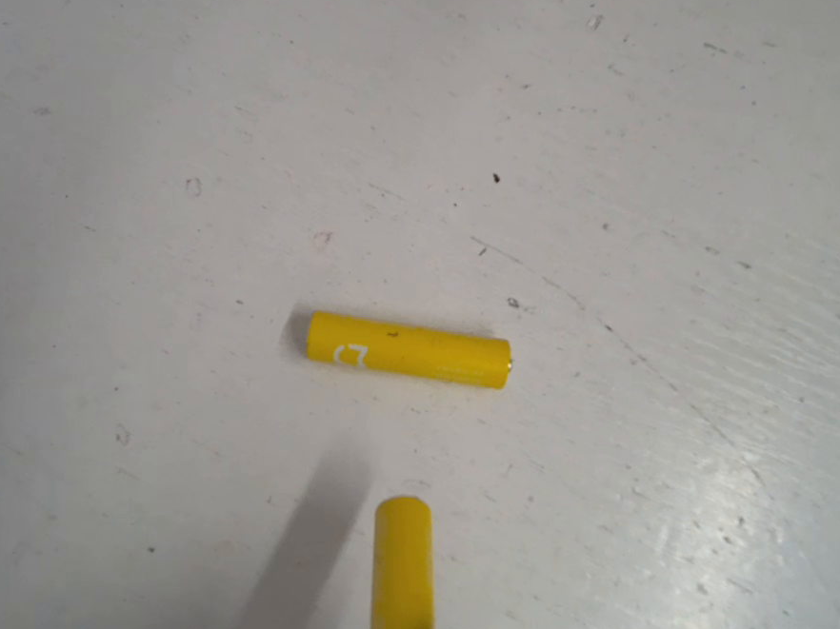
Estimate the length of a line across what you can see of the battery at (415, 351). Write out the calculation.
Real size: about 4.2 cm
Edges: (307, 335), (511, 366)
Size in pixels = sqrt((511 - 307)^2 + (366 - 335)^2) = 206 px
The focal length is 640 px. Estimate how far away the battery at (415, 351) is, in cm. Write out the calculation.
Distance from the camera = focal length * real size / size in pixels = 640 * 4.2 / 206 = 13.0 cm
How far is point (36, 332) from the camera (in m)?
0.138
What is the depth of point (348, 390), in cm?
13.8
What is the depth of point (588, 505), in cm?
13.6
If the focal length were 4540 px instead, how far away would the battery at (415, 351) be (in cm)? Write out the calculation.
Distance from the camera = focal length * real size / size in pixels = 4540 * 4.2 / 206 = 92.6 cm
